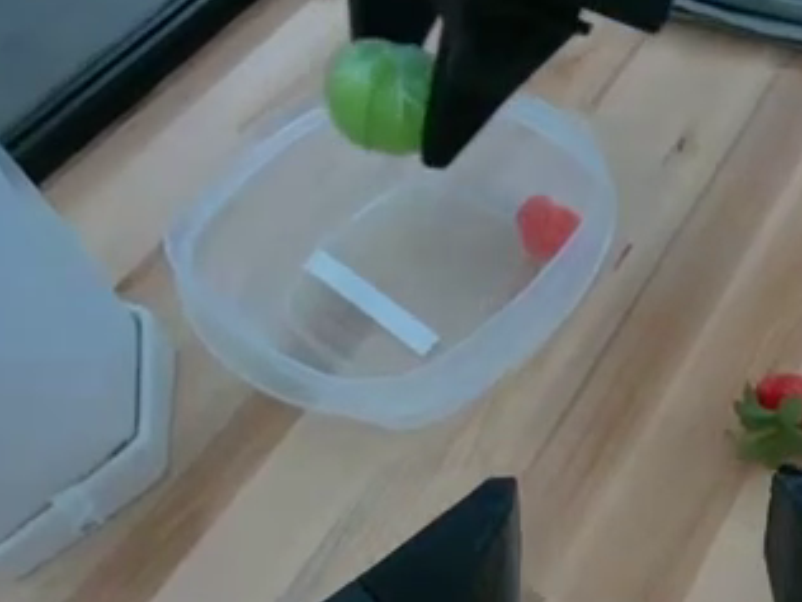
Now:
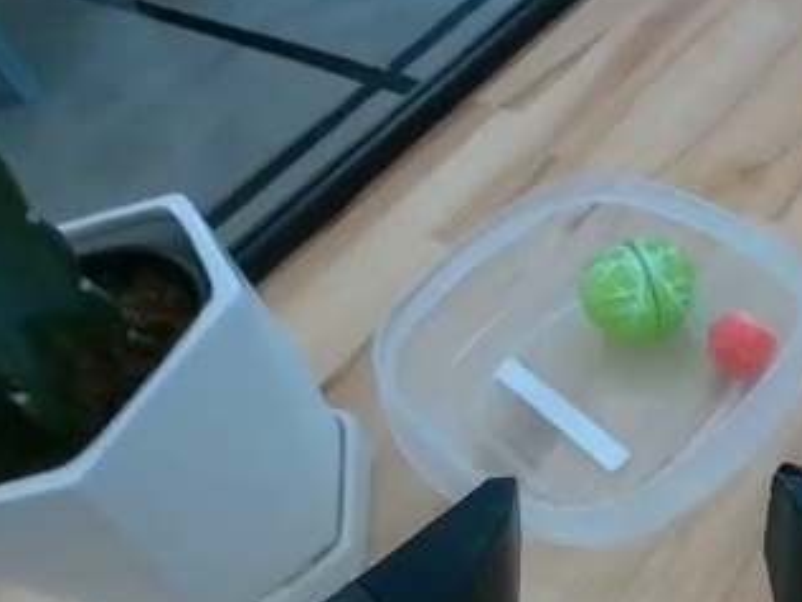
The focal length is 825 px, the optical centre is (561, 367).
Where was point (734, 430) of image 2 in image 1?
[534, 304]
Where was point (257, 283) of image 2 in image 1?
[39, 179]
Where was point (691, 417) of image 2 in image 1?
[501, 301]
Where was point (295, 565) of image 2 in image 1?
[89, 461]
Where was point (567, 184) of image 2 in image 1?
hidden
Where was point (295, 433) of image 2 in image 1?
[76, 320]
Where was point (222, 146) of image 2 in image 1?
[19, 55]
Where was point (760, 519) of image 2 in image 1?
[565, 393]
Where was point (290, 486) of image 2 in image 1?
[74, 376]
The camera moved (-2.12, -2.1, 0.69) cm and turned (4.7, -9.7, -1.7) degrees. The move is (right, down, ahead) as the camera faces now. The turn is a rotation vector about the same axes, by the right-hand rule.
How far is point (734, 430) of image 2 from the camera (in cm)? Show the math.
Match in image 1: (534, 304)
Lens distortion: small
Corrected for the turn = (534, 304) rotated by (-4.7, 9.7, 1.7) degrees = (675, 373)
Parallax in x = 675 - 734 = -59 px
Pixels from centre = 675 - 561 = 114 px
Depth = (focal length * move right - pixels from centre * move ahead) / parallax = (825 * (-2.12) - 114 * 0.69) / (-59) = (-1749 - 78.66) / (-59) = -1827.66 / (-59) = 31.0 cm
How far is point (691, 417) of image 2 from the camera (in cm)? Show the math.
Match in image 1: (501, 301)
Lens distortion: small
Corrected for the turn = (501, 301) rotated by (-4.7, 9.7, 1.7) degrees = (642, 369)
Parallax in x = 642 - 691 = -49 px
Pixels from centre = 642 - 561 = 81 px
Depth = (focal length * move right - pixels from centre * move ahead) / parallax = (825 * (-2.12) - 81 * 0.69) / (-49) = (-1749 - 55.89) / (-49) = -1804.89 / (-49) = 36.8 cm
